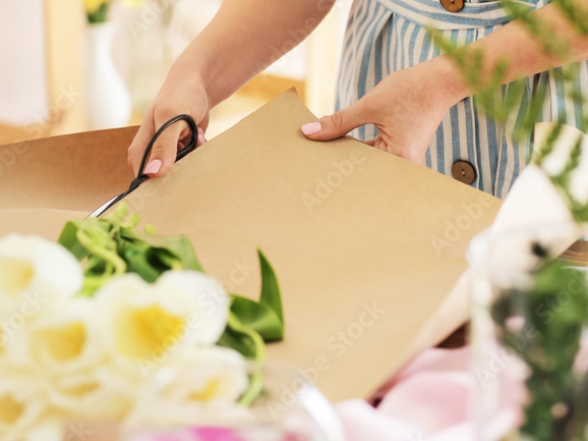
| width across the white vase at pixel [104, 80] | 8.0 centimeters |
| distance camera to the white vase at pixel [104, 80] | 311.3 centimeters |
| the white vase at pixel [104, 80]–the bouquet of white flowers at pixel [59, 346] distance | 224.2 centimeters |
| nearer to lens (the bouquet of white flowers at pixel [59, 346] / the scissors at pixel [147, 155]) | the bouquet of white flowers |
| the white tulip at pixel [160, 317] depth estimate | 89.8 centimeters |
